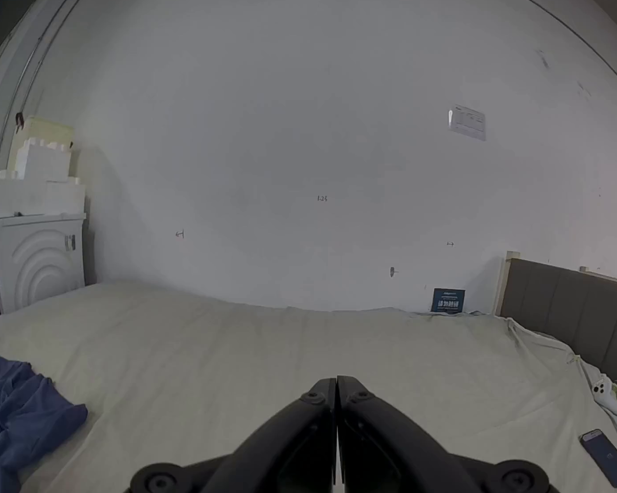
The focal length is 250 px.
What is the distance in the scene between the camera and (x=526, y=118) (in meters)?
0.960

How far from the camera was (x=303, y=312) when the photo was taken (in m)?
0.957

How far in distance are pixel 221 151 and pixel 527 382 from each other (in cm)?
136.9

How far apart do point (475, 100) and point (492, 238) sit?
2.423ft

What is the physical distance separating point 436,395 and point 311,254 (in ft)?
2.451

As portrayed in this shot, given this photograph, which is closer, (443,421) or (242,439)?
(242,439)

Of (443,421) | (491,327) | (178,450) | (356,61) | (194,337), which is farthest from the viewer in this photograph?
(356,61)

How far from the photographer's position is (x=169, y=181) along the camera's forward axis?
3.508ft

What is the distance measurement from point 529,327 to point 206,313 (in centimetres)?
125.6

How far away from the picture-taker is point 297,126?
1.029 m

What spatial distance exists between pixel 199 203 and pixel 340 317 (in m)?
0.780

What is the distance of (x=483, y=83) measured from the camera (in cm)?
96.4

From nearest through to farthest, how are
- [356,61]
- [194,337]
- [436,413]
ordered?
1. [436,413]
2. [194,337]
3. [356,61]

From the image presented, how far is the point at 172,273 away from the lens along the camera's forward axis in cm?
109.8

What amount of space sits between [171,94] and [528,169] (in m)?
1.921

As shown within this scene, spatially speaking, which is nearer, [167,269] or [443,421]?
[443,421]

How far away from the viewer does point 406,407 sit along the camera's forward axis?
1.299 ft

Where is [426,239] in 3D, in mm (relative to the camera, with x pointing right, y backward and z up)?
(526, -1042, 39)

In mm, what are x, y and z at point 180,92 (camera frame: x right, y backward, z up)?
(-664, -1033, 781)

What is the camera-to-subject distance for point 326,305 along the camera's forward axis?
42.43 inches

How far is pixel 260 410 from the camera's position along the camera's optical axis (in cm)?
38.1

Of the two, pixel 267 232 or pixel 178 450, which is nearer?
pixel 178 450

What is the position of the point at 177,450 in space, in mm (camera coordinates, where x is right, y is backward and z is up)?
(-208, -259, -290)
